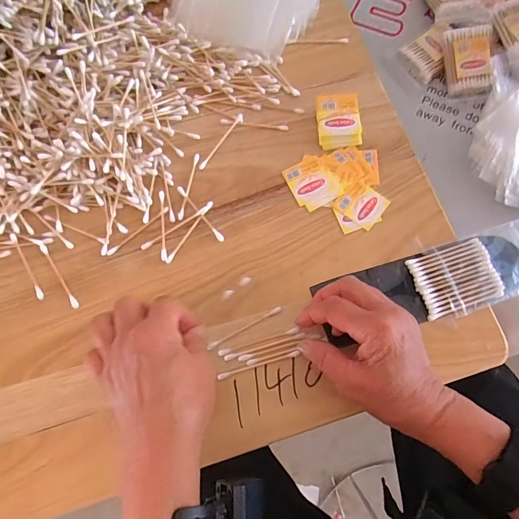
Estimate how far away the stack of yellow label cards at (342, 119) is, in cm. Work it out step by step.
Opposite edges: (339, 94), (339, 148)
Physical size ~ 5.5 cm
Apparent size = 148 - 94 = 54 px
Focal length ~ 390 px
Distance = focal length * physical size / apparent size = 390 * 5.5 / 54 = 39.7 cm
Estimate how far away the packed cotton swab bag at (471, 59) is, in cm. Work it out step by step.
Opposite edges: (468, 27), (468, 94)
Physical size ~ 7.9 cm
Apparent size = 94 - 27 = 67 px
Distance = focal length * physical size / apparent size = 390 * 7.9 / 67 = 46.0 cm
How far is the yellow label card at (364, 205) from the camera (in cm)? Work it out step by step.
Opposite edges: (343, 232), (388, 199)
Physical size ~ 5.4 cm
Apparent size = sqrt((388 - 343)**2 + (232 - 199)**2) = 56 px
Distance = focal length * physical size / apparent size = 390 * 5.4 / 56 = 37.6 cm
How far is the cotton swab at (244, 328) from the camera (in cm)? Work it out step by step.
Opposite edges: (208, 348), (281, 308)
Physical size ~ 7.3 cm
Apparent size = sqrt((281 - 208)**2 + (348 - 308)**2) = 83 px
Distance = focal length * physical size / apparent size = 390 * 7.3 / 83 = 34.3 cm
